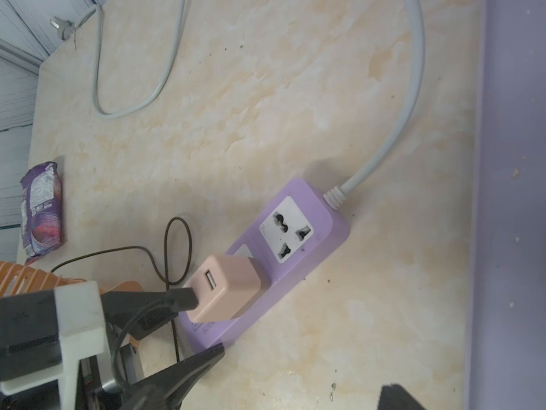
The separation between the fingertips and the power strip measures 10 centimeters.
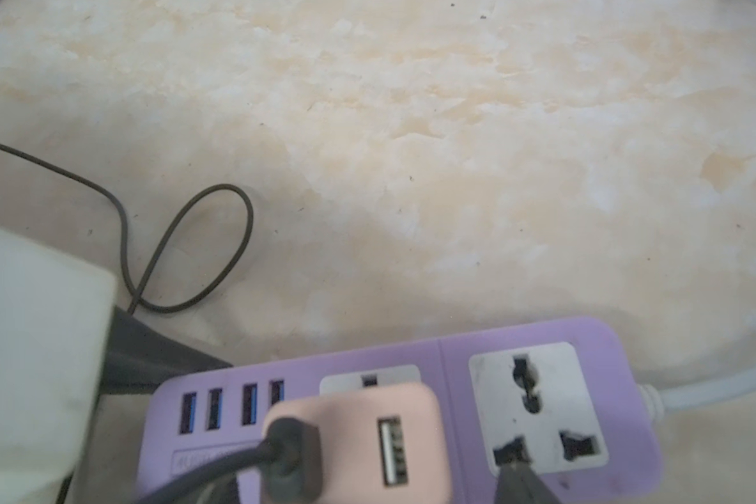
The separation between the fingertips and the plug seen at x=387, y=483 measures 1 centimeter.
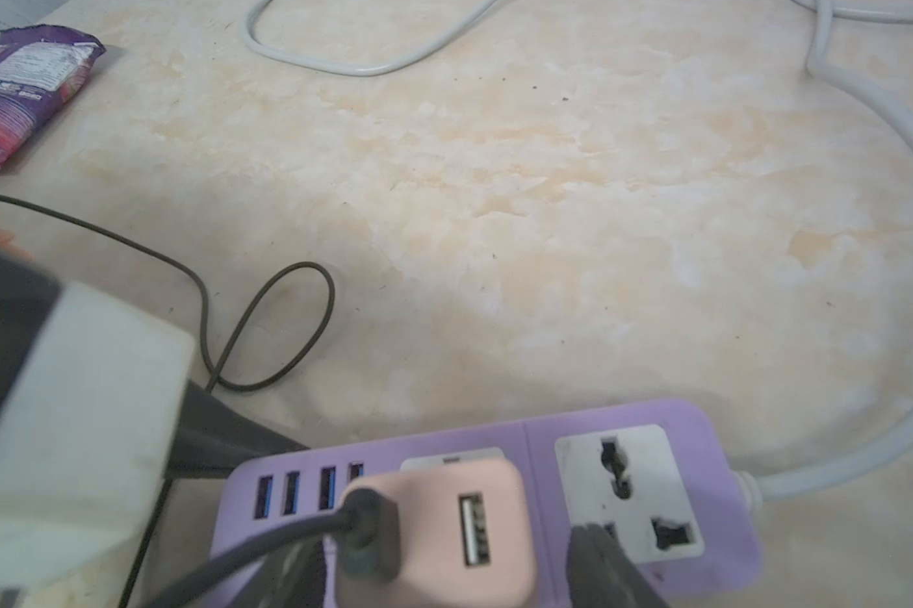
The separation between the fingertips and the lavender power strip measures 7 centimeters.
